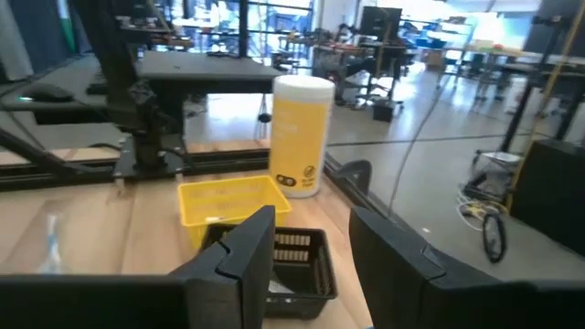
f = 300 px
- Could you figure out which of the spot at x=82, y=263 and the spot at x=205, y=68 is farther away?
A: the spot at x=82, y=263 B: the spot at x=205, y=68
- B
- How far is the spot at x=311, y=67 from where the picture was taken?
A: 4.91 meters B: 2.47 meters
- A
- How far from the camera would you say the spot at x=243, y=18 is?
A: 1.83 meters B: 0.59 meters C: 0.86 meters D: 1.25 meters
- D
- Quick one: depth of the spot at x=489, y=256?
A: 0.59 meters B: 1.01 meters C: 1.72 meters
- C
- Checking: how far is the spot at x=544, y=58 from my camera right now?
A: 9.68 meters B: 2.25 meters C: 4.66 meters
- B
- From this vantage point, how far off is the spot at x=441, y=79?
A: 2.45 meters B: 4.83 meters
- B
